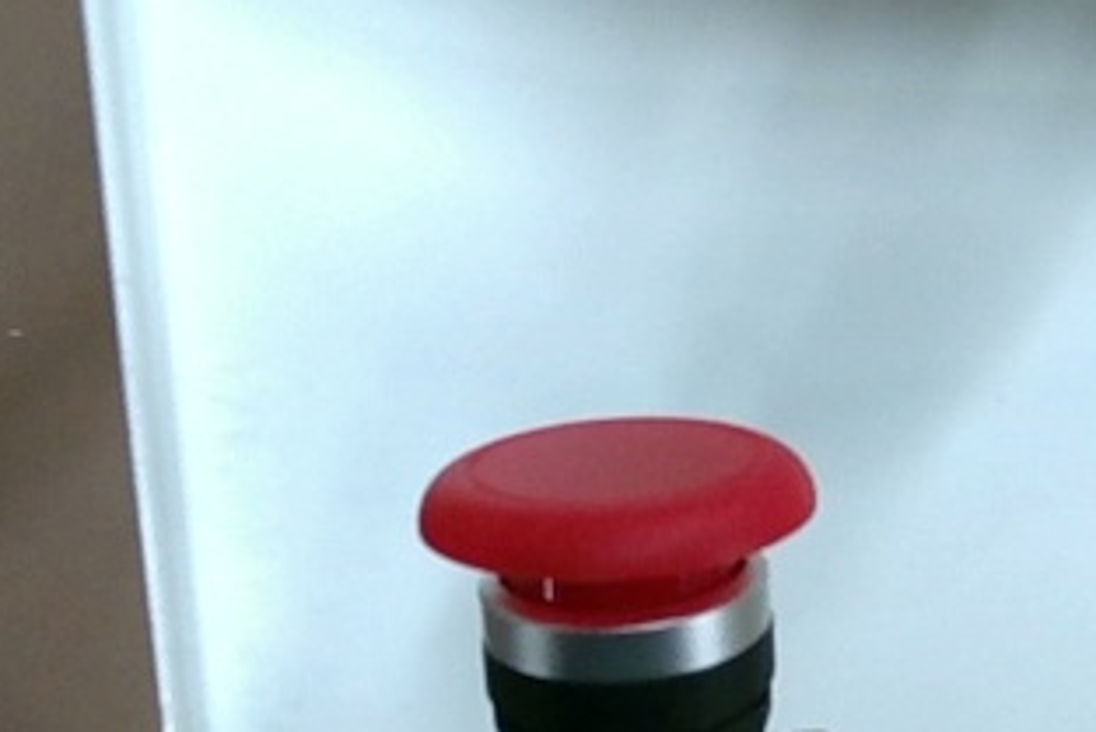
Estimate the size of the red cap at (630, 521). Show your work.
Actual span ≈ 3.7 cm
Edges: (421, 521), (803, 521)
Apparent span = 803 − 421 = 382 px
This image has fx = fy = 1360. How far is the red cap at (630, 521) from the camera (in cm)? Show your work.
Distance = focal length × actual span ÷ apparent span = 1360 × 3.7 ÷ 382 = 13.2 cm
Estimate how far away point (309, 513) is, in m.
0.223
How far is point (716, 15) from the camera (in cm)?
20.5
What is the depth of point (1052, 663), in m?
0.260
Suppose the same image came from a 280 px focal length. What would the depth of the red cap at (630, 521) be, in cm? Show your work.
Distance = focal length × actual span ÷ apparent span = 280 × 3.7 ÷ 382 = 2.7 cm
